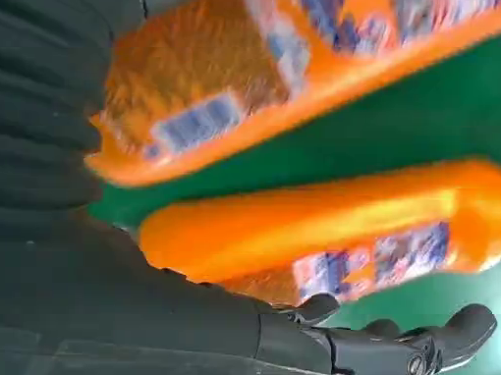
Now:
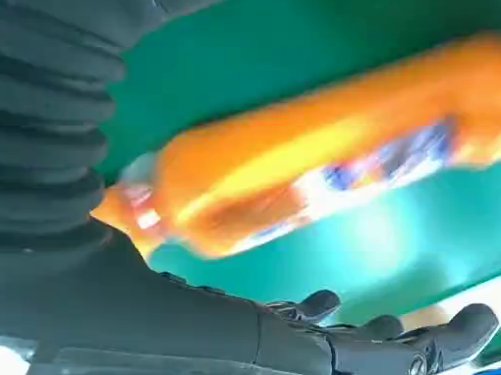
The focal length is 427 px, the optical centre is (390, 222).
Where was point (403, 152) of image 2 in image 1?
[398, 251]
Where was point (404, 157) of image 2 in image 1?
[398, 256]
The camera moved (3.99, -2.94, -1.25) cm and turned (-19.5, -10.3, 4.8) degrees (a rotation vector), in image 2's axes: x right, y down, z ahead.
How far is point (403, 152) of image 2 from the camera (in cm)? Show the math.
Same point in image 1: (398, 251)
Lens distortion: small
With the camera's turn undone = (398, 251) rotated by (19.5, 10.3, -4.8) degrees = (474, 97)
Disparity in x = 474 - 403 = 71 px
Pixels from centre = 474 - 390 = 84 px
Depth = (focal length * move right - pixels from centre * move ahead) / disparity = (427 * 3.99 - 84 * (-1.25)) / 71 = (1703.73 - (-105)) / 71 = 1808.73 / 71 = 25.5 cm
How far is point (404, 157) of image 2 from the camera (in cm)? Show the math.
Same point in image 1: (398, 256)
Lens distortion: small
With the camera's turn undone = (398, 256) rotated by (19.5, 10.3, -4.8) degrees = (475, 103)
Disparity in x = 475 - 404 = 71 px
Pixels from centre = 475 - 390 = 85 px
Depth = (focal length * move right - pixels from centre * move ahead) / disparity = (427 * 3.99 - 85 * (-1.25)) / 71 = (1703.73 - (-106.25)) / 71 = 1809.98 / 71 = 25.5 cm
